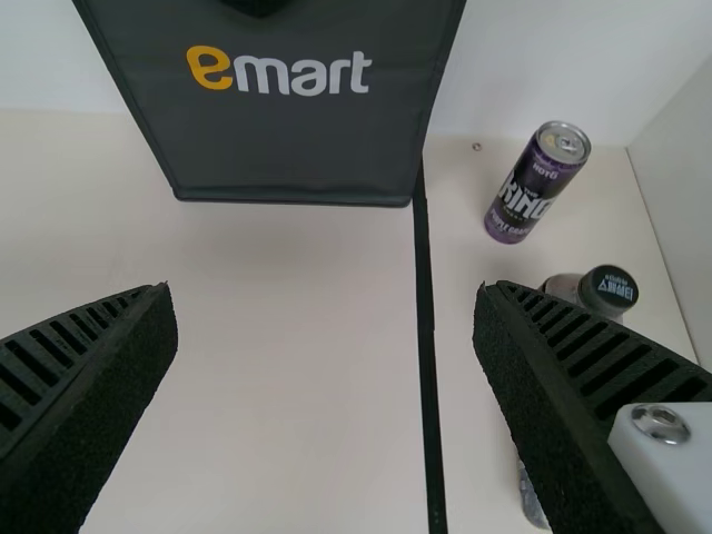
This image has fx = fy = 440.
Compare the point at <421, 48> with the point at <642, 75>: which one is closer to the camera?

The point at <421, 48>.

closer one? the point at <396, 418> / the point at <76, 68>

The point at <396, 418>.

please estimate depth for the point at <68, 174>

Around 54.4 centimeters.

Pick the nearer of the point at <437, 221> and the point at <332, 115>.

The point at <332, 115>.

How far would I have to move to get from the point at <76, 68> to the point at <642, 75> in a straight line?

Around 69.6 centimeters.

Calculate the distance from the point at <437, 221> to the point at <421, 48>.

Around 23.3 centimeters.

